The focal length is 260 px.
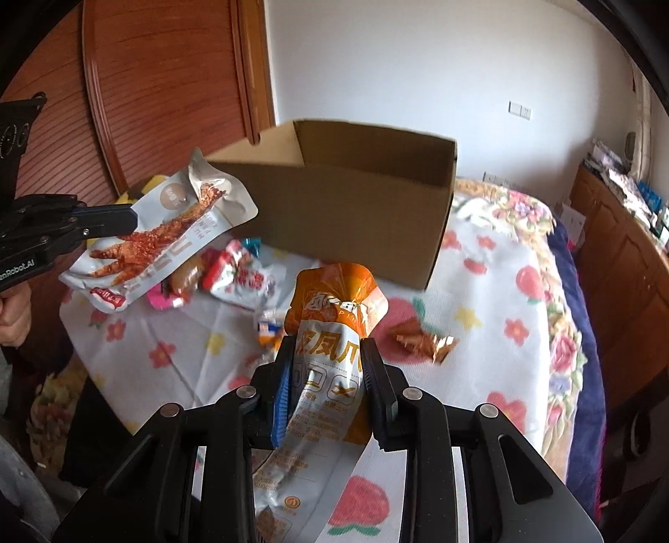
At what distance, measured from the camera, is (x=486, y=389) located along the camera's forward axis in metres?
0.186

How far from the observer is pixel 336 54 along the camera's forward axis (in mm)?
1414

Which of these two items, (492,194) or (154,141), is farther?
(492,194)

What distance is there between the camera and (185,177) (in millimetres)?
143

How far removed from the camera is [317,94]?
67.11 inches

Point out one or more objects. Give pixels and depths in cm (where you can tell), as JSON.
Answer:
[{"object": "red-and-white pouch", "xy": [240, 277], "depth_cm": 27.6}, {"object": "silver chicken-feet snack pouch", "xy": [167, 233]}, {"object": "crinkly copper foil packet", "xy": [423, 341], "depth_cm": 20.5}, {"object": "orange-and-white chicken-feet pouch", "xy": [330, 335], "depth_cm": 9.6}, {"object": "flowery tablecloth", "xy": [493, 300], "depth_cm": 26.1}, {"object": "pink packet", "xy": [167, 298], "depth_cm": 23.7}]

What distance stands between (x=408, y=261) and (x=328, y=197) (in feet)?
0.335

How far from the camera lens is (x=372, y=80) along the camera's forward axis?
4.875ft

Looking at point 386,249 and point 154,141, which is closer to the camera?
point 386,249

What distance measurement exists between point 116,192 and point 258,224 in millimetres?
707

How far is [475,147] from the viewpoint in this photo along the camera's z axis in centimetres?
151.6

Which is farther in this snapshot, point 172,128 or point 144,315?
point 172,128

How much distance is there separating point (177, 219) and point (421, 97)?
6.235 ft

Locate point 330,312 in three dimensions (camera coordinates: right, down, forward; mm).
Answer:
(-2, 16, 103)

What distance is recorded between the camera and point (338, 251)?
0.289 meters

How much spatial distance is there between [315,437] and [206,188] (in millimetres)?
157

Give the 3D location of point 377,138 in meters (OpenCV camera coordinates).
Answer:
(0.074, -0.225, 0.394)

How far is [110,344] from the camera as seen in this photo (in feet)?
0.701
